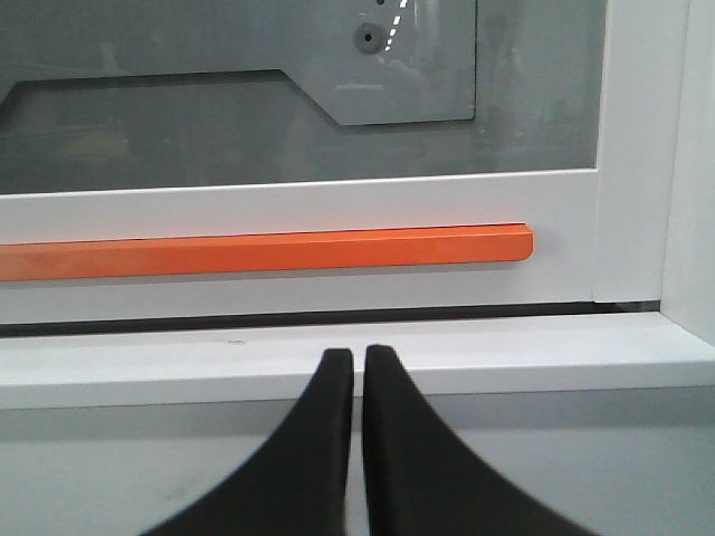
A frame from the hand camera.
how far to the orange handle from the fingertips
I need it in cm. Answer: 29.8
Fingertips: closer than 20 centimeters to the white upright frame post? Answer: No
